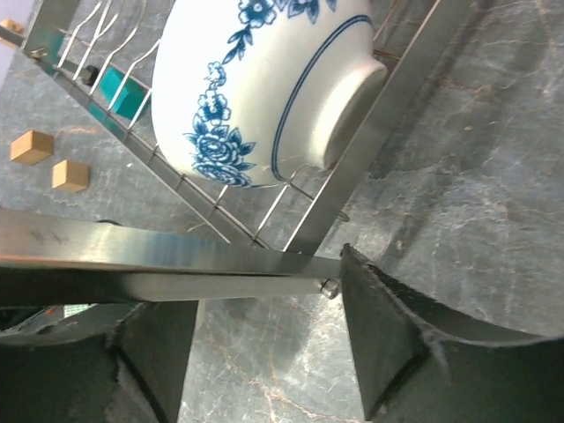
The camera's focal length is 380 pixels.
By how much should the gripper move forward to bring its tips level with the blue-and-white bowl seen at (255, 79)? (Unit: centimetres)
3.3 centimetres
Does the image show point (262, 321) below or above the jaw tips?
Below
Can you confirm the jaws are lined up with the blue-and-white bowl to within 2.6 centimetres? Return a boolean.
False
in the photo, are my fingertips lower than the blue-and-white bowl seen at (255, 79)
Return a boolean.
True
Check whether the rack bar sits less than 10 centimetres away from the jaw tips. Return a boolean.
True
